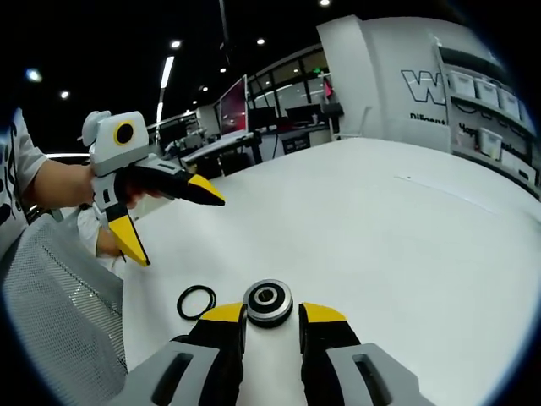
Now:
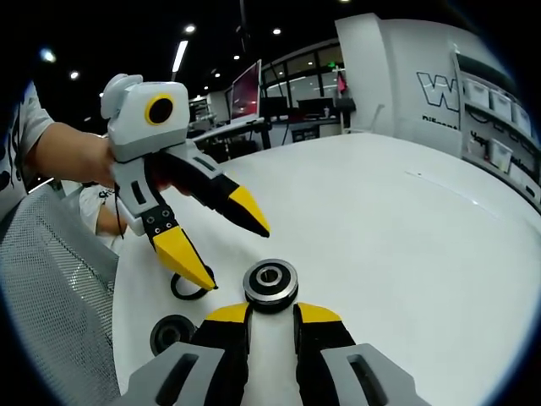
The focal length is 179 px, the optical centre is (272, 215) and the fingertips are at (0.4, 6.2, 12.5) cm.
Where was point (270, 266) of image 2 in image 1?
[266, 287]
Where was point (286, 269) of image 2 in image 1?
[280, 288]
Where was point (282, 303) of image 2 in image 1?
[278, 319]
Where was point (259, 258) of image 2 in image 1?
[256, 279]
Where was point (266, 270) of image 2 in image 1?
[263, 290]
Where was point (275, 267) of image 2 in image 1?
[271, 287]
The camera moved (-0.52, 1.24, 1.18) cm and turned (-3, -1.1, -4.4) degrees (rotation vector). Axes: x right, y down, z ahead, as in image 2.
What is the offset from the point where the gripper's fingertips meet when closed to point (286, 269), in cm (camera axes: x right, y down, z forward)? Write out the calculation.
Match in image 1: (280, 288)
Lens distortion: small
With the camera's turn undone = (280, 288) rotated by (3, 1.1, 4.4) degrees = (278, 278)
Disparity in y = 278 − 269 = 9 px, too small to triangulate
Estimated depth ≈ 13.4 cm
Right of the camera ≈ 1.1 cm
Down from the camera ≈ 4.2 cm
From the fingertips = (right, down, depth) − fingertips = (1.1, 4.2, 13.4) − (0.4, 6.2, 12.5) = (0.7, -2.0, 0.9) cm
Between the fingers? no
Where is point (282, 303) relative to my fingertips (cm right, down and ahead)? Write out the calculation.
Match in image 1: (278, 319)
Lens distortion: too large to triangulate
Estimated depth ≈ 11.7 cm
Right of the camera ≈ 0.7 cm
Down from the camera ≈ 6.3 cm
From the fingertips = (right, down, depth) − fingertips = (0.7, 6.3, 11.7) − (0.4, 6.2, 12.5) = (0.3, 0.1, -0.8) cm
Between the fingers? yes
